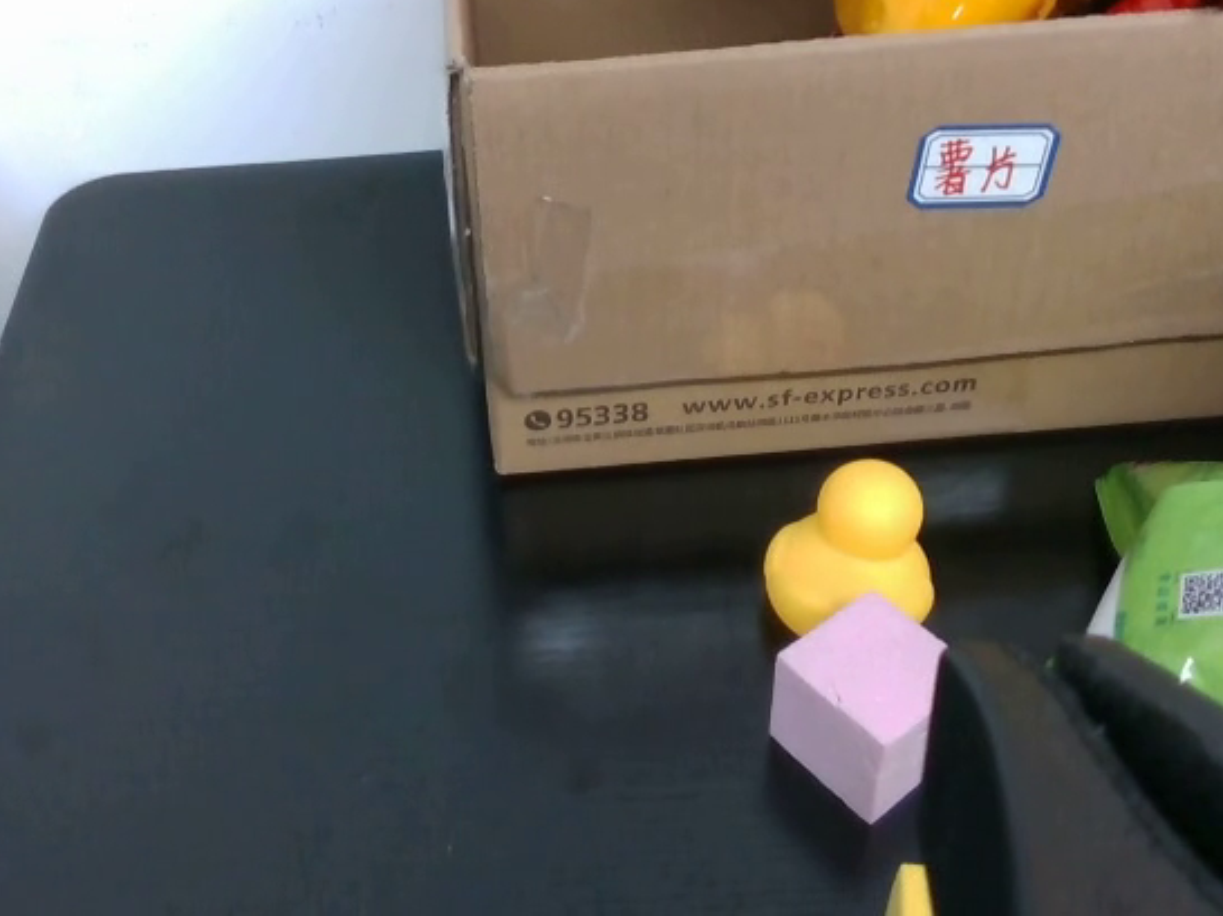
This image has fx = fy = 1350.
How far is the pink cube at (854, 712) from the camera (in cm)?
35.2
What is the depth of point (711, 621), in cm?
39.4
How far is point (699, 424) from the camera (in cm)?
43.1
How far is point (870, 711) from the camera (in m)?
0.331
